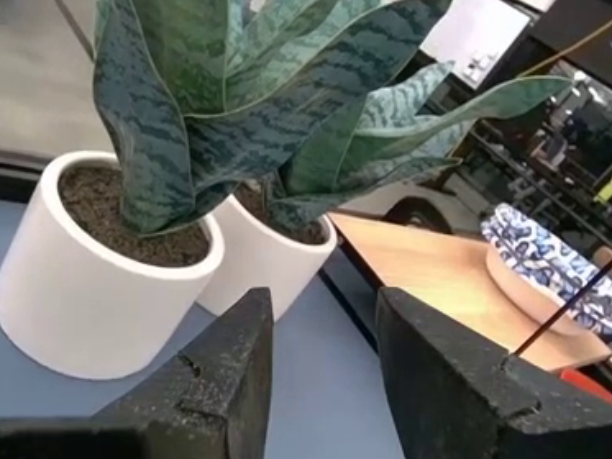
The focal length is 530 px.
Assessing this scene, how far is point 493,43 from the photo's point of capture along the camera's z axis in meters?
3.053

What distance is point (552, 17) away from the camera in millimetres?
2938

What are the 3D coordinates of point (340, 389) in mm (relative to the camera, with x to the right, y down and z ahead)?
(21, 103, 345)

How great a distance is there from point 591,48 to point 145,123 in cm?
318.4

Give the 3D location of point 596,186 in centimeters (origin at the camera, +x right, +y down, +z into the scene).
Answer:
(142.8, -21.7, 268.4)

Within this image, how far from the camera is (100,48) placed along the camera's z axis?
178 mm

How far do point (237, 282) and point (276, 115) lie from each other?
159 mm

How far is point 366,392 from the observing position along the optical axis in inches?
14.06

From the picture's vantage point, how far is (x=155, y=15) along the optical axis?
169 mm

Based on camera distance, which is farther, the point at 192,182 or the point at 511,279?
the point at 511,279

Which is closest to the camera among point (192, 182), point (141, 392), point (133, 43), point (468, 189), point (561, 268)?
point (141, 392)

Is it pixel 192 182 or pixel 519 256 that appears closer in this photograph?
pixel 192 182

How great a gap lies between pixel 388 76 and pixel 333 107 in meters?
0.026

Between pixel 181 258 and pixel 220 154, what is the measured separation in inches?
2.51

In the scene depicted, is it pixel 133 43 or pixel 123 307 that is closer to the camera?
pixel 133 43

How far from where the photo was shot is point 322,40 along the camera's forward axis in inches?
7.79

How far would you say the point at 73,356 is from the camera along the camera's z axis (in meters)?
0.233

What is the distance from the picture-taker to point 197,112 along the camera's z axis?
193mm

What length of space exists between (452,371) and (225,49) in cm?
13.9

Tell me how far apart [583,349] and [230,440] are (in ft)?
1.891

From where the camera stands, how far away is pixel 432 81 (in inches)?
12.29

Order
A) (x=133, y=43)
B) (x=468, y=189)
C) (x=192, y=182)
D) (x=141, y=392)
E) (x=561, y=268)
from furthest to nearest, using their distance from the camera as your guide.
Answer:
(x=468, y=189), (x=561, y=268), (x=192, y=182), (x=133, y=43), (x=141, y=392)

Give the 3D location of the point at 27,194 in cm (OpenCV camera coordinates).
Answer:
(-16.8, -2.1, 30.8)
